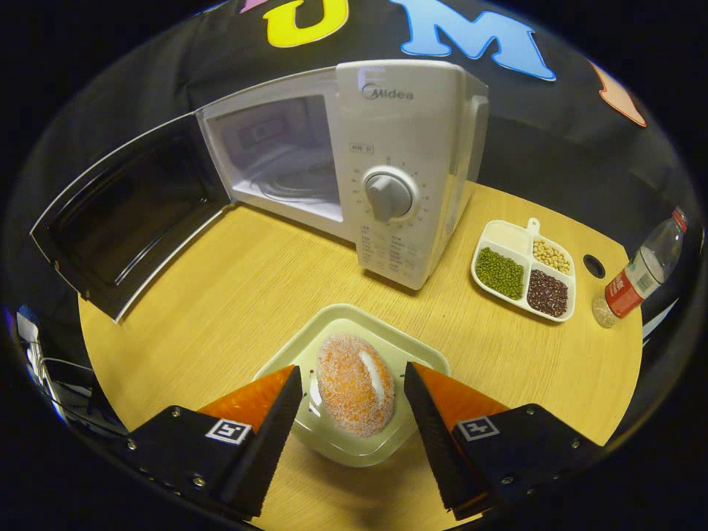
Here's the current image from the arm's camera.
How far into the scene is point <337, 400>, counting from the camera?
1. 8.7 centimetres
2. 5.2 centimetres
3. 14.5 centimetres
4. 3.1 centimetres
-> 3.
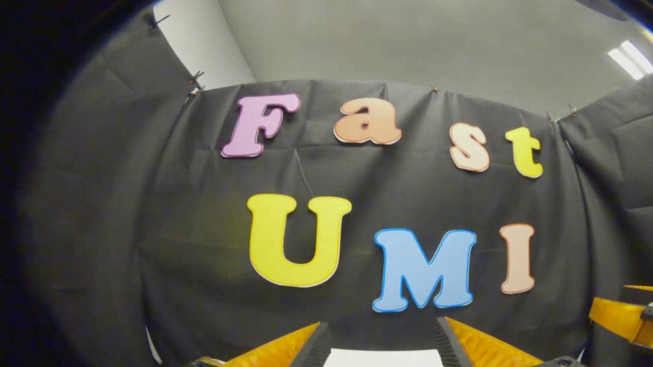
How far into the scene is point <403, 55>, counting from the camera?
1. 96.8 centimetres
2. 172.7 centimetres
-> 2.
